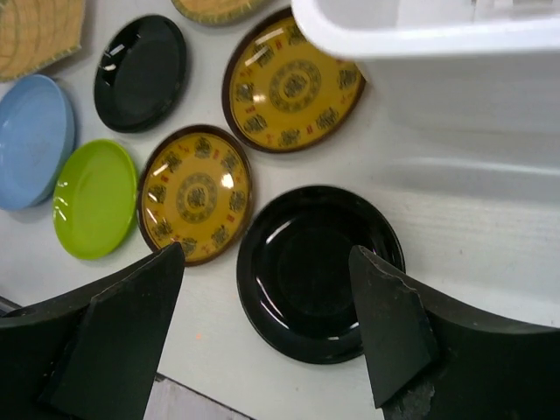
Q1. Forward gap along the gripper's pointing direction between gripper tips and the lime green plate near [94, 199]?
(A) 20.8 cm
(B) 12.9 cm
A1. A

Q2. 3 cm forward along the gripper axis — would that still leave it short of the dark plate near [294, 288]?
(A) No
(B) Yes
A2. B

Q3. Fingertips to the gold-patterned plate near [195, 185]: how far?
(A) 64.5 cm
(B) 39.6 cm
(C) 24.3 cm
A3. C

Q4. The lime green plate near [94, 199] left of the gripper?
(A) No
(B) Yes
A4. B

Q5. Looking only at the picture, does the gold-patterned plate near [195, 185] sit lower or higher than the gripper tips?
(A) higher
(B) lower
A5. A

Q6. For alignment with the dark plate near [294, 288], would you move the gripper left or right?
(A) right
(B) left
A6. A

